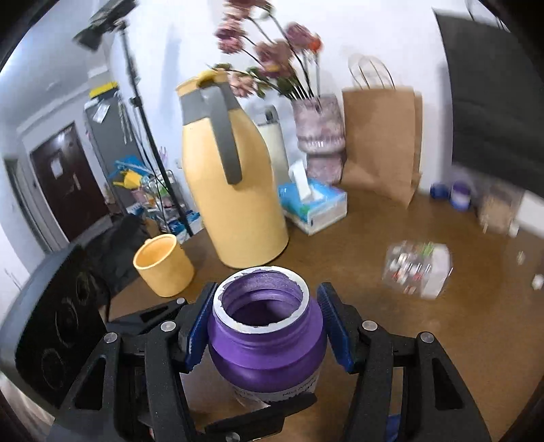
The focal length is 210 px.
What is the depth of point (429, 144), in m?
0.363
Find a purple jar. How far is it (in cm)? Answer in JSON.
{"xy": [265, 337], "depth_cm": 6.8}
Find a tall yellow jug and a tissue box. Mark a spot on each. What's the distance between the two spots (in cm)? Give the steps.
Tall yellow jug: pixel (231, 184), depth ≈ 25.5 cm
Tissue box: pixel (313, 207), depth ≈ 36.4 cm
Offset in the image plane ≈ 12.6 cm
Depth offset = 36.4 - 25.5 = 10.9 cm
Distance = √(offset in the image plane² + depth offset²) = √(12.6² + 10.9²) = 16.7 cm
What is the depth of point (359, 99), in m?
0.393
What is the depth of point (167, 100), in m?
1.038
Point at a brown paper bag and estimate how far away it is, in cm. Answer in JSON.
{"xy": [381, 143], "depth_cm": 39.5}
